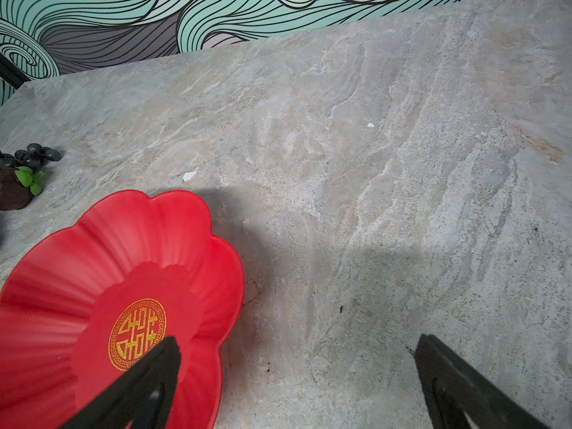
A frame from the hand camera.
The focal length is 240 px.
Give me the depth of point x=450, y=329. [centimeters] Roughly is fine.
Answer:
18 centimeters
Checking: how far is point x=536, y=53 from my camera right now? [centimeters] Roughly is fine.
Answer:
29 centimeters
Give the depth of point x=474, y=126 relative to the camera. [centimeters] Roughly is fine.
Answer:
27 centimeters
